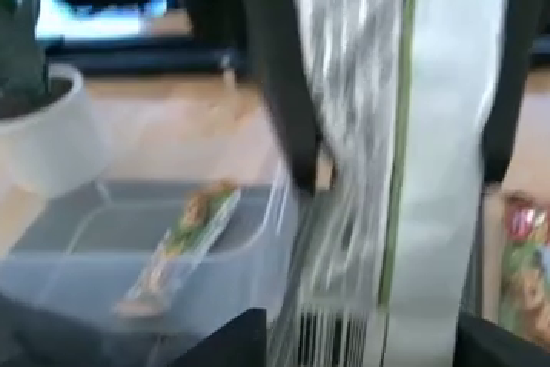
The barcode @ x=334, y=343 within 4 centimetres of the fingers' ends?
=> Yes.
